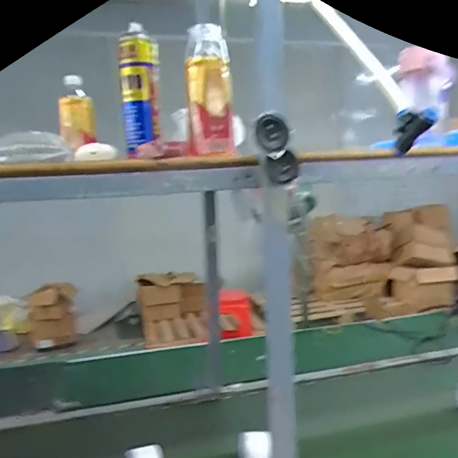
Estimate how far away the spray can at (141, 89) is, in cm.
71.7
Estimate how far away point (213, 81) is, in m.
0.620
